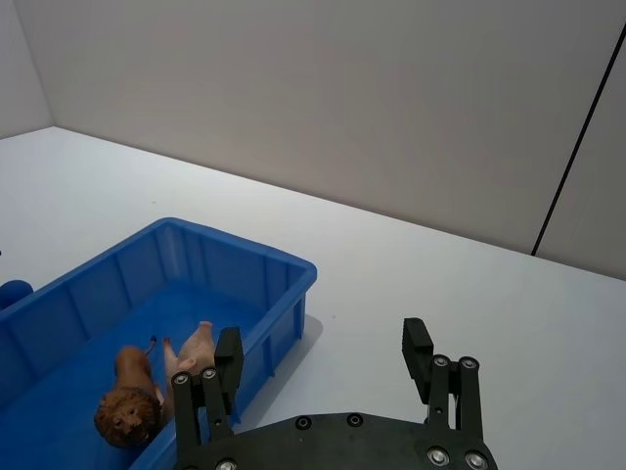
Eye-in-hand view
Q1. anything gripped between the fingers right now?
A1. No, the fingers are open with nothing between them.

Q2. Relative to the camera, is the box wall at pixel x=236, y=258 farther off than the lion at pixel x=128, y=412?
A2. yes

Q3. Between point x=364, y=284 and point x=439, y=376, what's closest to the camera?
A3. point x=439, y=376

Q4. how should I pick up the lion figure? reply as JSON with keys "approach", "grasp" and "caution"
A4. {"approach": "come in from above", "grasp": "pinch across the middle of the body", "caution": "avoid the thin tail and don't bump the bin wall or the figure next to it"}

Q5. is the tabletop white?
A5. Yes, the tabletop is white.

